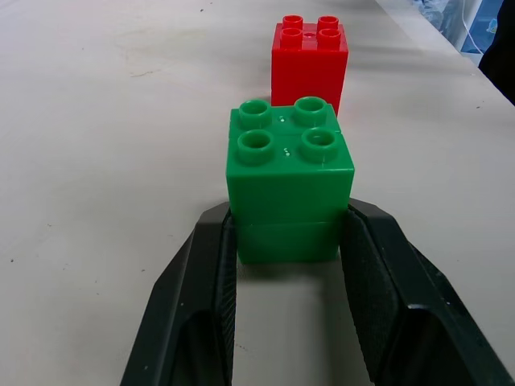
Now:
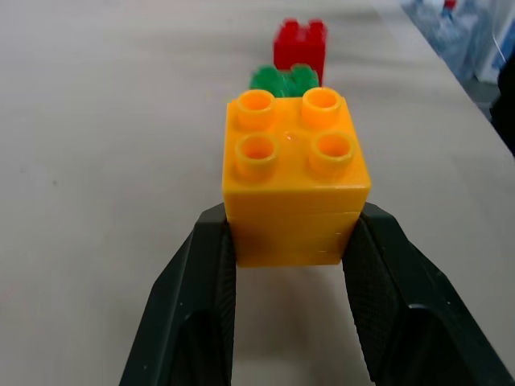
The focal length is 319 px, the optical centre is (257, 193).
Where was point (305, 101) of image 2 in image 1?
moved
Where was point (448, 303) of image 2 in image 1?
on the gripper
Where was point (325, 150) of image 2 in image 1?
moved
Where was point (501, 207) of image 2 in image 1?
out of view
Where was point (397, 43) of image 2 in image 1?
[410, 40]
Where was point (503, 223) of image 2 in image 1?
out of view
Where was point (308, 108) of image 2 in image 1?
moved
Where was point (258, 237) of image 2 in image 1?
moved
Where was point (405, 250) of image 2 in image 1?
on the gripper
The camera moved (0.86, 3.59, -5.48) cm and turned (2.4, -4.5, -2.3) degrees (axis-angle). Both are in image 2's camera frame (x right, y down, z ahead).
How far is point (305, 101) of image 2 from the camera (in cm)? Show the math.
Same point in image 1: it moved, so can't triangulate
Depth by eye ≈ 8.0 cm
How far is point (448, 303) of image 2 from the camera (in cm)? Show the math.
Same point in image 1: it moves with the camera, so can't triangulate
Depth by eye ≈ 6.0 cm
